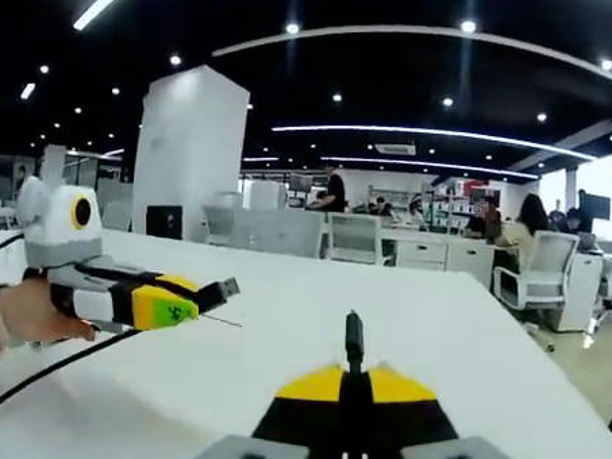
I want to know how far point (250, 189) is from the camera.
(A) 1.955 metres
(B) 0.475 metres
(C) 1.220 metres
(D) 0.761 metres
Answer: (C)
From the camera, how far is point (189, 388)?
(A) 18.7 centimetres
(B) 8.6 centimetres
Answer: (A)
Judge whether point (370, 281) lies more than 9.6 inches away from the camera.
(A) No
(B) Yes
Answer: (B)
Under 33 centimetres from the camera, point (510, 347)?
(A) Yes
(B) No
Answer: (A)
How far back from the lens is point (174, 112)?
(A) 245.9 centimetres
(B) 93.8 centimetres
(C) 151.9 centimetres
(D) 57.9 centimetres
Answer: (A)
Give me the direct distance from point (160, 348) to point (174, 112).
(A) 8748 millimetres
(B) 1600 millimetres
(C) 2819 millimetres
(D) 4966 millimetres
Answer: (C)
